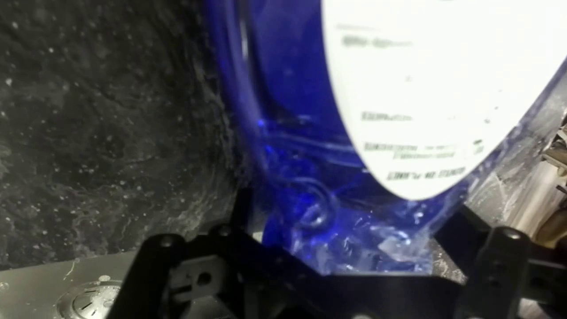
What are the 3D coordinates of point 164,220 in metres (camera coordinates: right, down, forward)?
(-0.060, 0.030, 0.164)

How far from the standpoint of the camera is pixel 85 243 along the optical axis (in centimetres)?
16.3

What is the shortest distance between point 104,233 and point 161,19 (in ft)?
0.357

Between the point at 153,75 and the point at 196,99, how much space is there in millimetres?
18

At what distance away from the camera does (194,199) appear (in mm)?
160

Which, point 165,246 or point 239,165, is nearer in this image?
point 165,246

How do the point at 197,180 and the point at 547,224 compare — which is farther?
the point at 547,224

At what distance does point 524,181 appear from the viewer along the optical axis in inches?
7.90

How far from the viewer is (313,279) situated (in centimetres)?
8.5

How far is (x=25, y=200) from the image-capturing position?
14.3 cm

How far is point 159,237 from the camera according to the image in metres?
0.107

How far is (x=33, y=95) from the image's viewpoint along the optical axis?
119 millimetres

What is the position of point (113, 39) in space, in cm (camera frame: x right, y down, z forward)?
(-5.9, -4.3, 11.4)

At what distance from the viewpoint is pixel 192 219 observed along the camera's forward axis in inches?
6.60

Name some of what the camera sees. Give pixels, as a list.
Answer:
- dish soap (328, 128)

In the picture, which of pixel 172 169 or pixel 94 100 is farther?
pixel 172 169

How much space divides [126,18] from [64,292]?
15.83 inches

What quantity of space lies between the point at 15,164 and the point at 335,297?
138 mm
